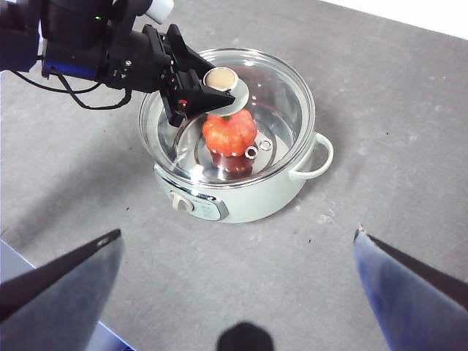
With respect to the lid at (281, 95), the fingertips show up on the left side of the frame.
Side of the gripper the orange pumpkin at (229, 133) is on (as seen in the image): left
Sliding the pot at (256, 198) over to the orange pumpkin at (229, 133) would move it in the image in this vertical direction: up.
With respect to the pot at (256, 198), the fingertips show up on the left side of the frame.
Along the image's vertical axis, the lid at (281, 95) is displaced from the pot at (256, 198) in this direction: up.
